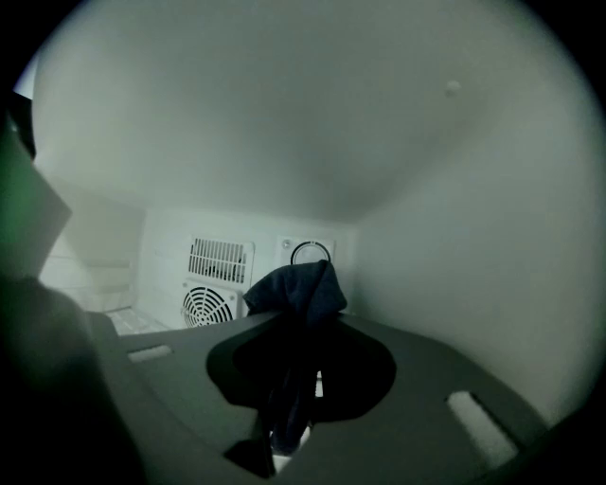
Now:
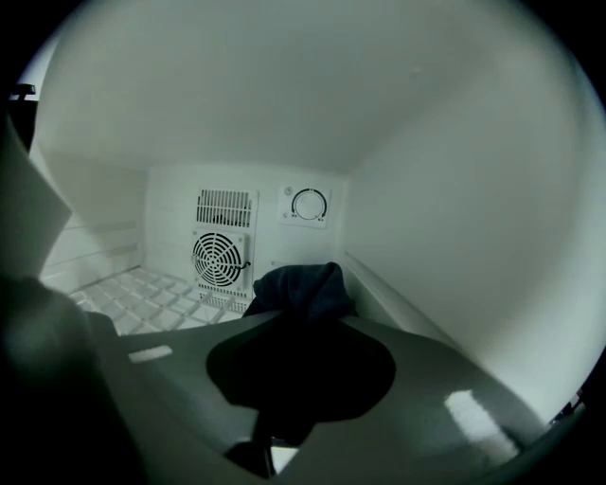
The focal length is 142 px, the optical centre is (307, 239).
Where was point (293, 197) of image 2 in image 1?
[292, 251]
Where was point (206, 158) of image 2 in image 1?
[201, 206]
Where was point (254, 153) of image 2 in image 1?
[247, 203]
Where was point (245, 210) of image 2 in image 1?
[239, 264]
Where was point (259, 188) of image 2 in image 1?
[255, 240]
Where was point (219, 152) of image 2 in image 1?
[212, 201]
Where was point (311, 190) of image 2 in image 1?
[313, 243]
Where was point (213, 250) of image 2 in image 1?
[203, 306]
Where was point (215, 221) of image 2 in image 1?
[207, 273]
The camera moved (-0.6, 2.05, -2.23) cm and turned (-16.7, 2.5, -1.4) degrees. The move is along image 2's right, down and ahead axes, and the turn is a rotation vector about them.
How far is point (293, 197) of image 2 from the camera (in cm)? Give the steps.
Match in image 1: (292, 251)
Lens distortion: small
Corrected for the turn = (292, 251) rotated by (16.7, -2.5, 1.4) degrees = (286, 209)
Disparity in y = 209 - 197 = 12 px
Pixels from centre = 209 - 239 = -30 px
Depth = (focal length · move down - pixels from centre · move ahead) / disparity = (142 · 2.05 - (-30) · (-2.23)) / 12 = (291.1 - 66.9) / 12 = 224.2 / 12 = 18.7 cm
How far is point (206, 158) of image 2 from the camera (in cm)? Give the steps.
Match in image 1: (201, 206)
Lens distortion: too large to triangulate
Depth ≈ 15.3 cm
